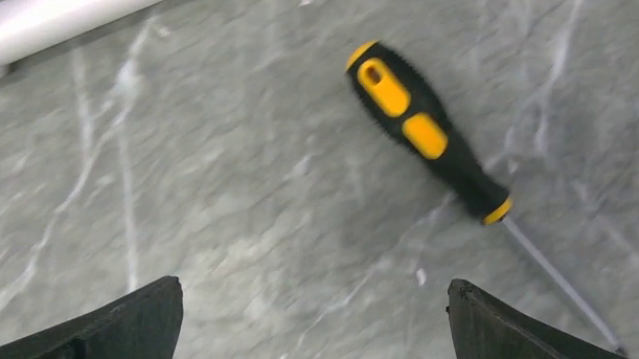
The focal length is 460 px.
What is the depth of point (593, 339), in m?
0.230
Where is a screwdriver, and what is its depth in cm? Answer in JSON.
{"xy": [397, 96], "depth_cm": 20.3}
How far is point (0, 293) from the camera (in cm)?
25.1
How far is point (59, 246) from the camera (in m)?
0.247
